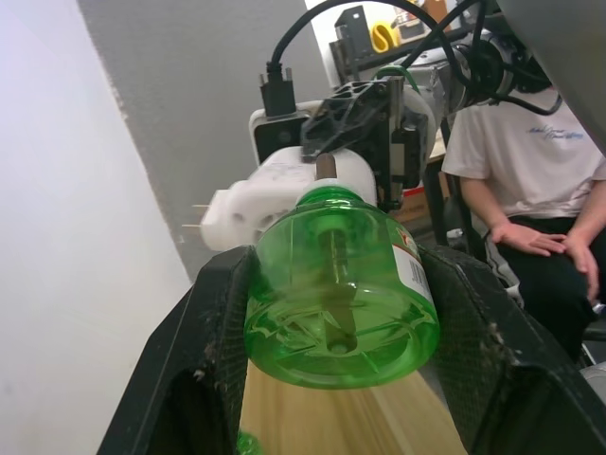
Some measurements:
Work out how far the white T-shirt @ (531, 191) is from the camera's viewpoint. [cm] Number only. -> 95.8
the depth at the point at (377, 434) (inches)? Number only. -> 12.9
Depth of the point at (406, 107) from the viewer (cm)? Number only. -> 21.4
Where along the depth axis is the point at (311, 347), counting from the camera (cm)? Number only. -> 8.5
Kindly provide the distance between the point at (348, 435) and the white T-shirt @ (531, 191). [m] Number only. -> 0.870
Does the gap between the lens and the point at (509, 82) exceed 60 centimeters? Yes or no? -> No
